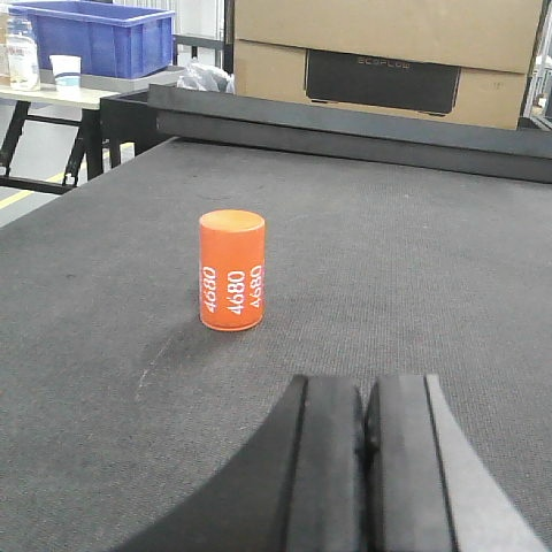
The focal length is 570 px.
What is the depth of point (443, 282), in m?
0.537
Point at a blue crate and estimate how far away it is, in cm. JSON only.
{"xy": [93, 35], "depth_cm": 150.4}
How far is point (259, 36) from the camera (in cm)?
89.0
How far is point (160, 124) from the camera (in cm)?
94.5
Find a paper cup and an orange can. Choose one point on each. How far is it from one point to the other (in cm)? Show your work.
Paper cup: at (64, 71), depth ≈ 145.5 cm
Orange can: at (231, 270), depth ≈ 39.8 cm
Offset across the image ≈ 79.8 cm
Depth offset = 145.5 - 39.8 = 105.7 cm
Straight-line distance = √(offset across the image² + depth offset²) = √(79.8² + 105.7²) = 132.4 cm
